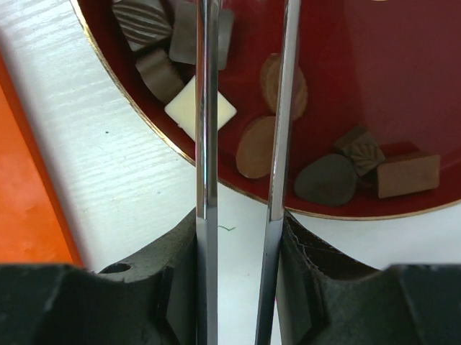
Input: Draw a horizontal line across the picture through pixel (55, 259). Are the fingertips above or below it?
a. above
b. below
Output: a
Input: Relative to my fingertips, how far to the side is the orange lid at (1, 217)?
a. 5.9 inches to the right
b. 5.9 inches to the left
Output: b
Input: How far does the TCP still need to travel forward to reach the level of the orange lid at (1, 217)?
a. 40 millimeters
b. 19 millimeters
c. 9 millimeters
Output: b
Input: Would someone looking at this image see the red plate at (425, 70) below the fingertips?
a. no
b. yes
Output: a
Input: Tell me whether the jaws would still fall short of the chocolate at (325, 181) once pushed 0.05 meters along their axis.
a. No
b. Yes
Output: a
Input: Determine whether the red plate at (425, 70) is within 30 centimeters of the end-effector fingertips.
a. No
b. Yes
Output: b
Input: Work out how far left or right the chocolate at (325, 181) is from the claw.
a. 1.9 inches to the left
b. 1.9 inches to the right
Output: b
